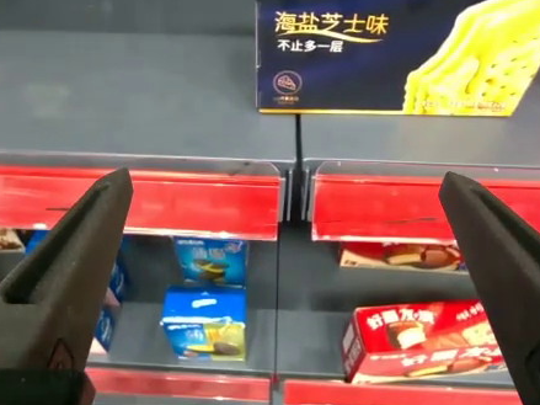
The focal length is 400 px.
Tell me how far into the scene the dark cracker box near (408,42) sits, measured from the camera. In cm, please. The depth is 21.4 cm.
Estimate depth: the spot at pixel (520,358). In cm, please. The depth is 8.8 cm.
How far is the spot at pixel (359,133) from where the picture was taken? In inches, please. It's 9.4 in away.
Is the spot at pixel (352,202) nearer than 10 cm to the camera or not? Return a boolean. false
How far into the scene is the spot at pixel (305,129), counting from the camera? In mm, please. Depth: 241 mm.
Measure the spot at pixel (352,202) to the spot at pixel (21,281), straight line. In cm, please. I'd say 17.7 cm.
